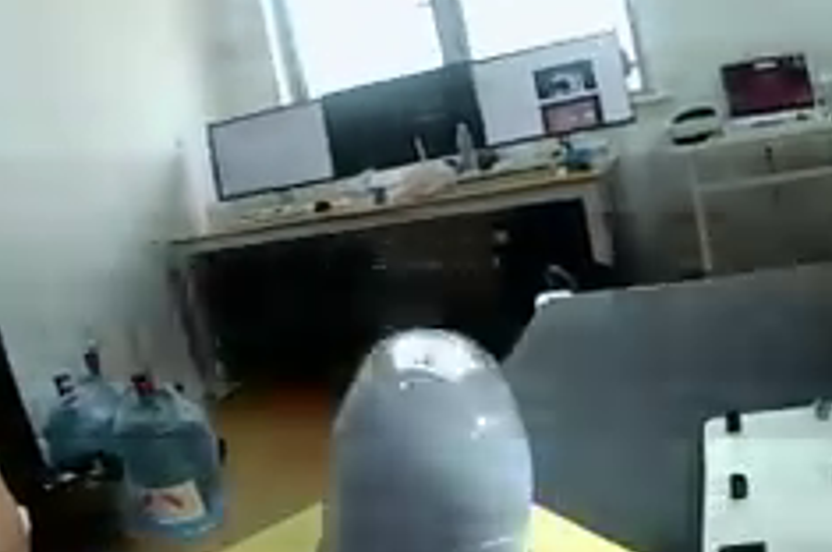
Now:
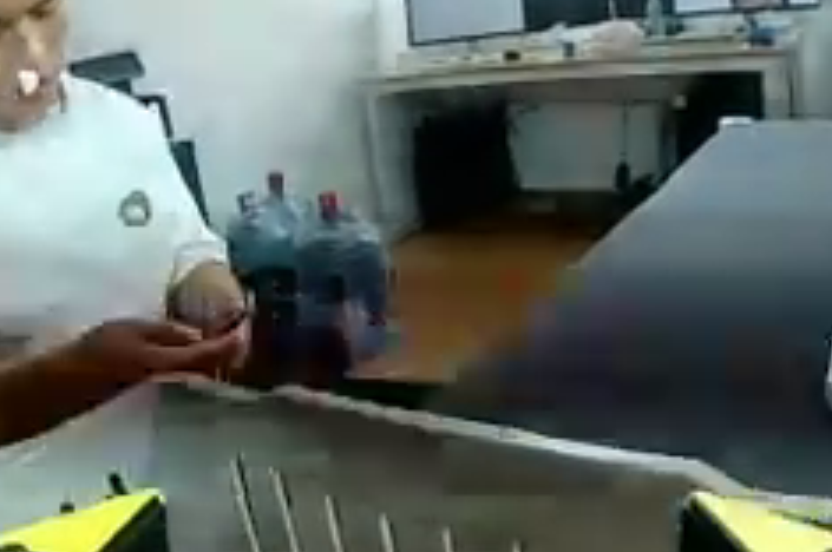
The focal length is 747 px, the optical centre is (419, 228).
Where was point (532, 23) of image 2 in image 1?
[341, 168]
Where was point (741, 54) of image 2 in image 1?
[558, 183]
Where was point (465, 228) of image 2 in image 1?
[291, 382]
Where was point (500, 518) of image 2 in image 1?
out of view
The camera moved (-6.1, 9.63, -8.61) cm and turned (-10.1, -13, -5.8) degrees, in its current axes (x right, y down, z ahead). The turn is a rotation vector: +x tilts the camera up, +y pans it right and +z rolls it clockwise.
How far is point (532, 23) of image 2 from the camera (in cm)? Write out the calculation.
Same point in image 1: (341, 168)
Lens distortion: small
Without the rotation = (341, 168) rotated by (10.1, 13, 5.8) degrees = (525, 32)
Parallax in y = 32 - 23 = 9 px, too small to triangulate
Depth by eye ≈ 293.2 cm
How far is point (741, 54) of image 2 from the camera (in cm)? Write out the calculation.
Same point in image 1: (558, 183)
Lens distortion: too large to triangulate
Depth by eye ≈ 213.9 cm
